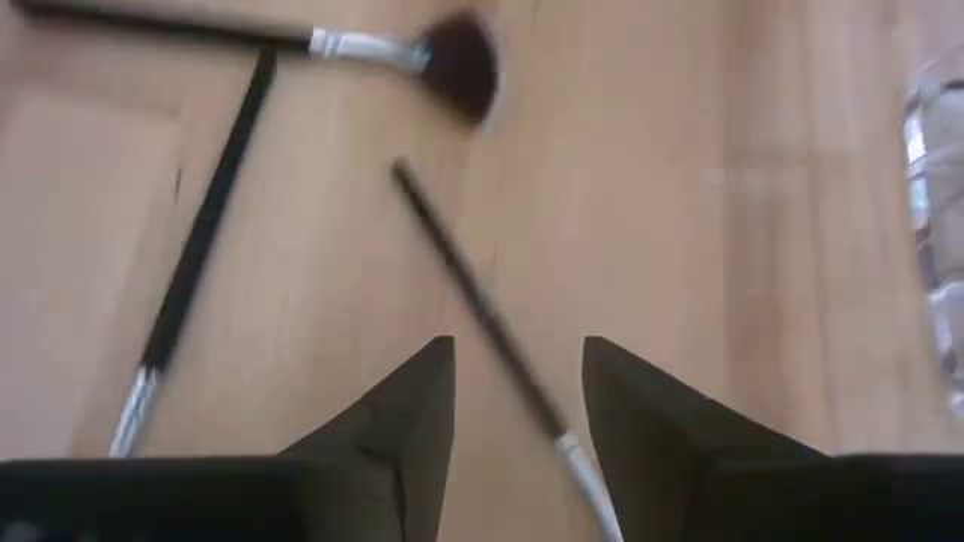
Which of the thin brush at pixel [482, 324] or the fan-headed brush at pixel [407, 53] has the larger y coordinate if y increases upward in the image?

The fan-headed brush

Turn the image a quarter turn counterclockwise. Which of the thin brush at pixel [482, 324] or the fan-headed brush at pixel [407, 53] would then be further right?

The thin brush

